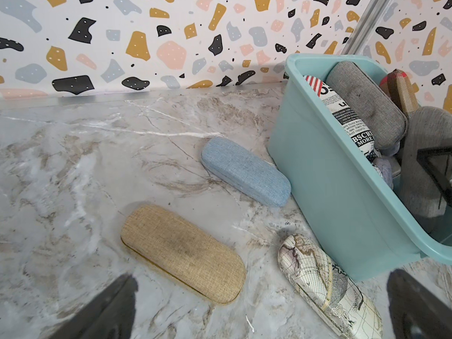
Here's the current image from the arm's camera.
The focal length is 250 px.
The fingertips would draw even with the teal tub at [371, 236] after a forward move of 0.16 m.
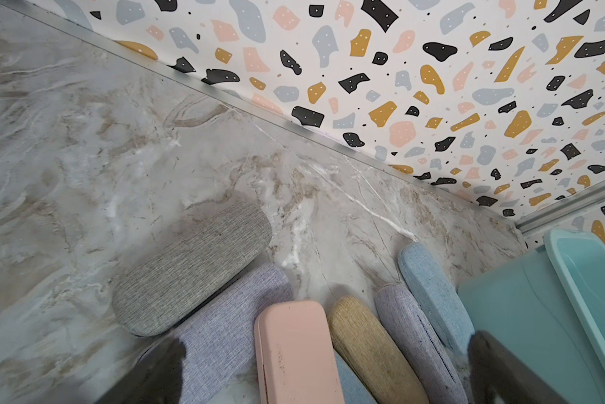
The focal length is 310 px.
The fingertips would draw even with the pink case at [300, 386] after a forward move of 0.09 m.
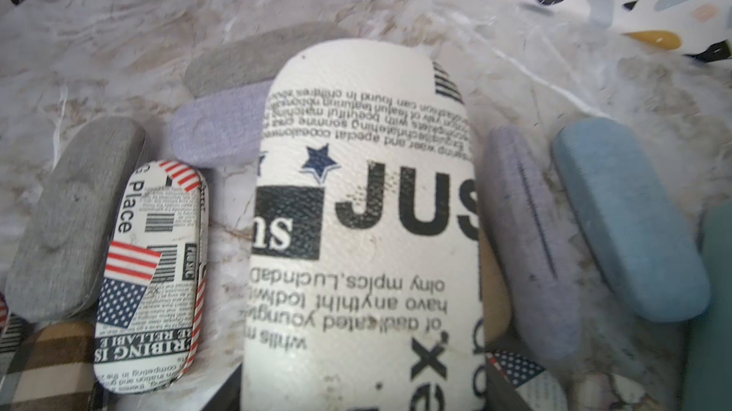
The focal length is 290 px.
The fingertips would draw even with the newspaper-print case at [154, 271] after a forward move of 0.11 m.
